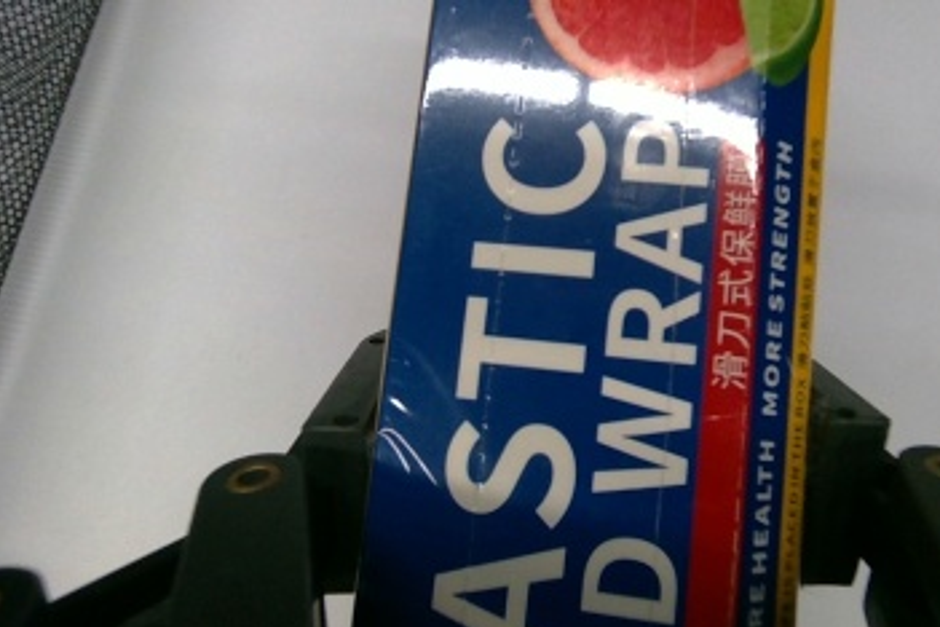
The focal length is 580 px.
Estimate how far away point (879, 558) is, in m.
0.071
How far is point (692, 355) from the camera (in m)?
0.066
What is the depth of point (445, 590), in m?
0.065
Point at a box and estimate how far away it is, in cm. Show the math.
Location: (585, 515)
Opposite edges: (395, 308), (809, 333)
Apparent span = sqrt((809 - 395)^2 + (333 - 308)^2) = 415 px
Physical span: about 4.8 cm
Distance from the camera = focal length * physical span / apparent span = 580 * 4.8 / 415 = 6.7 cm
